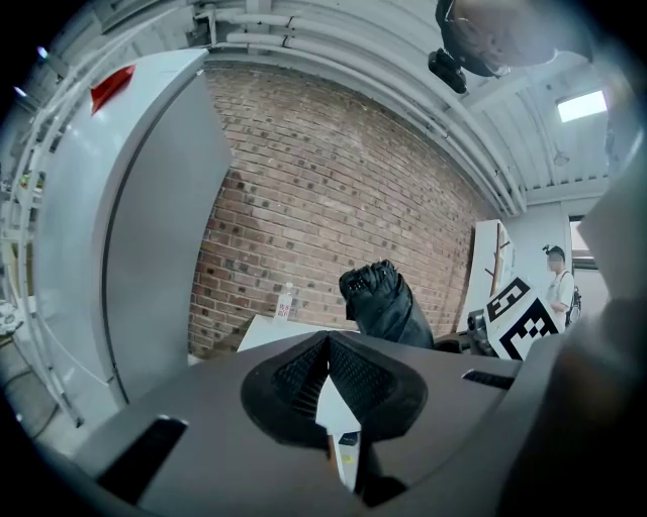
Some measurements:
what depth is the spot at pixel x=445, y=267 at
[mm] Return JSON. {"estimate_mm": 1101}
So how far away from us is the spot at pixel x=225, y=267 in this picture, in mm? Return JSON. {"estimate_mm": 685}
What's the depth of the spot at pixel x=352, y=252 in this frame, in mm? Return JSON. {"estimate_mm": 863}
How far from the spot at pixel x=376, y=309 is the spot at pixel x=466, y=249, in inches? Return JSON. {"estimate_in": 68.5}
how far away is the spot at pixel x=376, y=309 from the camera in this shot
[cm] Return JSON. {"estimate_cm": 14.9}
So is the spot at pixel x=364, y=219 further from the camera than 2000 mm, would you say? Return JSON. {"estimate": false}
